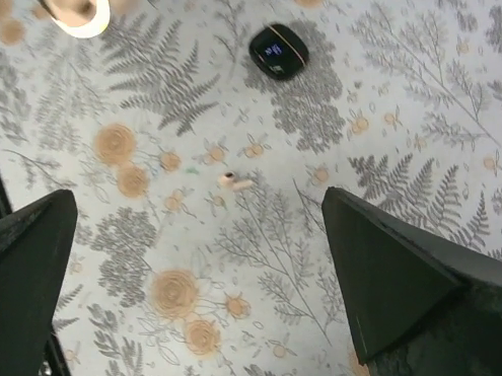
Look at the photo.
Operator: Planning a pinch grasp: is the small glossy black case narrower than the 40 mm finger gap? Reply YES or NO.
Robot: NO
